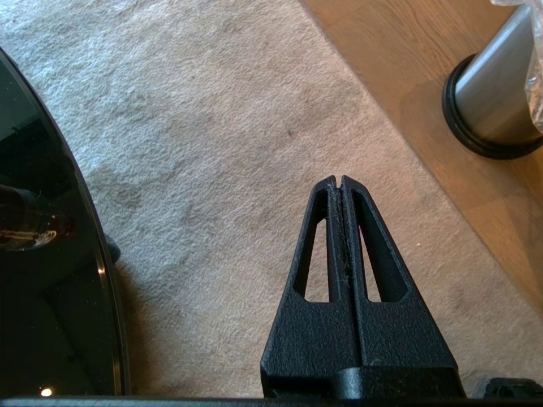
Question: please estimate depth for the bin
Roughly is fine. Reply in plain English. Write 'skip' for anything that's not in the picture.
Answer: 61 cm from the camera.

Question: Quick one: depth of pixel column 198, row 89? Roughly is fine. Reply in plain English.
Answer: Approximately 78 cm.

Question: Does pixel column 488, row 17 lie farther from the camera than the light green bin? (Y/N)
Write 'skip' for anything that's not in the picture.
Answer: skip

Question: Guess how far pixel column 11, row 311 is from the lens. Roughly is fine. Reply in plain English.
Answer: The depth is 26 cm.

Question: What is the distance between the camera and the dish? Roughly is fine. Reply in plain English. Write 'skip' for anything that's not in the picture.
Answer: skip

